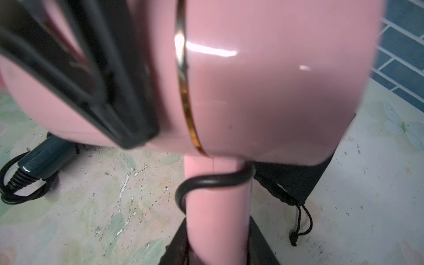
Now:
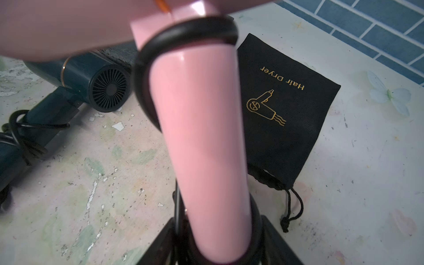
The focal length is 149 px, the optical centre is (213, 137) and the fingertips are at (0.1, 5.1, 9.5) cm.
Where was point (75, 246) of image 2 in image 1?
[107, 229]
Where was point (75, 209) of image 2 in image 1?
[109, 197]
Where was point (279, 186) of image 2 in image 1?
[291, 201]
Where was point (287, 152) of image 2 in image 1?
[301, 171]
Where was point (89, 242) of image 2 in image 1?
[118, 227]
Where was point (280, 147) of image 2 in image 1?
[294, 165]
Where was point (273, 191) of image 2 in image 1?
[285, 205]
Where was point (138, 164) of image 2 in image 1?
[165, 164]
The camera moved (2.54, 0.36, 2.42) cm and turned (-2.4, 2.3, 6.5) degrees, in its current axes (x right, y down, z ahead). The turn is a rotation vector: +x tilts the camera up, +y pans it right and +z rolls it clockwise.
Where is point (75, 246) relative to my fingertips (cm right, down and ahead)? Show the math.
Match in image 1: (107, 229)
Lens distortion: small
Without the rotation = (107, 229) rotated by (2.4, -2.3, -6.5) degrees = (112, 235)
Disparity in x = 112 - 75 = 37 px
Pixels from centre = 112 - 213 = -101 px
Depth = (focal length * move right - pixels from centre * move ahead) / disparity = (149 * 2.54 - (-101) * 2.42) / 37 = (378.46 - (-244.42)) / 37 = 622.88 / 37 = 16.8 cm
Right of the camera: about -15.7 cm
Down from the camera: about 11.5 cm
Offset = (right, down, depth) - fingertips = (-15.7, 11.5, 16.8) - (0.1, 5.1, 9.5) = (-15.8, 6.4, 7.3) cm
Between the fingers? no
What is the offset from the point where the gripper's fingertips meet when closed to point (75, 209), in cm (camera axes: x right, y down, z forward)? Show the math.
Match in image 1: (109, 197)
Lens distortion: small
Without the rotation = (109, 197) rotated by (2.4, -2.3, -6.5) degrees = (109, 203)
Disparity in x = 109 - 75 = 34 px
Pixels from centre = 109 - 213 = -104 px
Depth = (focal length * move right - pixels from centre * move ahead) / disparity = (149 * 2.54 - (-104) * 2.42) / 34 = (378.46 - (-251.68)) / 34 = 630.14 / 34 = 18.5 cm
Right of the camera: about -17.2 cm
Down from the camera: about 8.4 cm
Offset = (right, down, depth) - fingertips = (-17.2, 8.4, 18.5) - (0.1, 5.1, 9.5) = (-17.3, 3.3, 9.0) cm
Between the fingers? no
